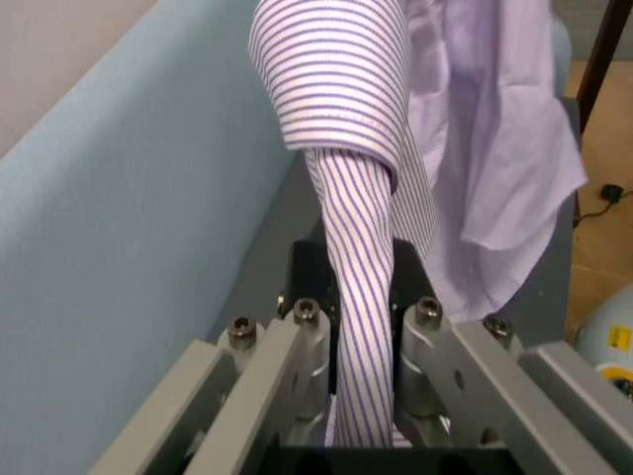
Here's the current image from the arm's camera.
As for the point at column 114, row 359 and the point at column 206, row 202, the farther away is the point at column 206, row 202.
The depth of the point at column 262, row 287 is 0.705 m.
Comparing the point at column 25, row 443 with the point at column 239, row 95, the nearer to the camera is the point at column 25, row 443.
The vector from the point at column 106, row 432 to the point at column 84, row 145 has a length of 0.357 m.
